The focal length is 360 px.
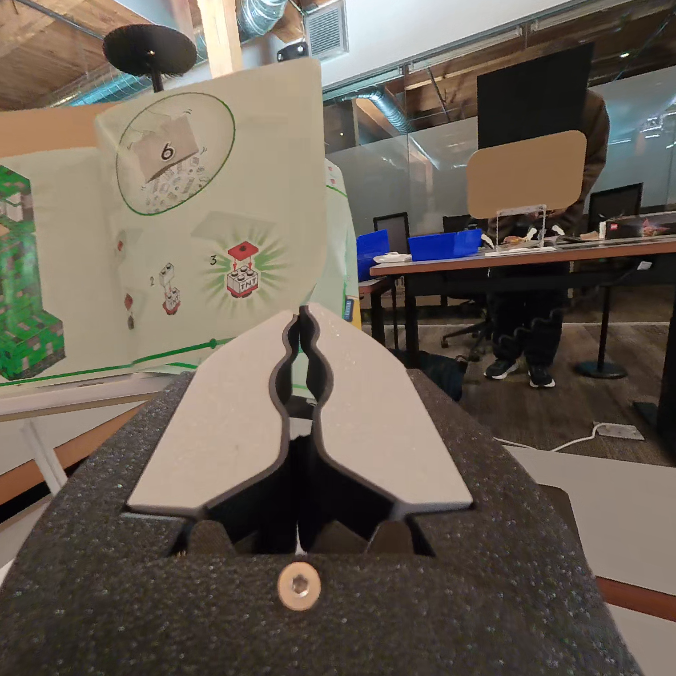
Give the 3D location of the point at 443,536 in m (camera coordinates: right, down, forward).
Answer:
(0.017, 0.033, 0.061)

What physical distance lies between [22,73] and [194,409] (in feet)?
21.362

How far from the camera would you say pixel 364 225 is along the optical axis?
3763mm

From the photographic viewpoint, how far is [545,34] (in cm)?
293.5

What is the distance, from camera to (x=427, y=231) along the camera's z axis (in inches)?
140.42

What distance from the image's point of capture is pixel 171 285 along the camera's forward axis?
0.782 ft

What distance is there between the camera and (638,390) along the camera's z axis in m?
2.095

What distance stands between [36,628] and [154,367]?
21.5cm

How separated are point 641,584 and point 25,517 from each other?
0.548m

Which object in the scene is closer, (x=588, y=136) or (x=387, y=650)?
(x=387, y=650)

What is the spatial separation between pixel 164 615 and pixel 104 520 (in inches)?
0.88

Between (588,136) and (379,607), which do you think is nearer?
(379,607)

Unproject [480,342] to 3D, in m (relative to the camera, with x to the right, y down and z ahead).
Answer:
(1.130, 0.037, 3.009)

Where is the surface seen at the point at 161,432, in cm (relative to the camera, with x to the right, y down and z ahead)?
(-3.9, 2.1, 7.4)

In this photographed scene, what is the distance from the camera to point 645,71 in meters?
2.802

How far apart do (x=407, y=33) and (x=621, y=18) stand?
1.510m

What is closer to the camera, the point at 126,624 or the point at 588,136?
the point at 126,624

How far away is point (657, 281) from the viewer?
4.135 feet

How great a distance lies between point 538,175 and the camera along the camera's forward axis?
4.182 feet

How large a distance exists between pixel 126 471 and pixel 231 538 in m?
0.025

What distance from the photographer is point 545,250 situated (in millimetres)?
1372
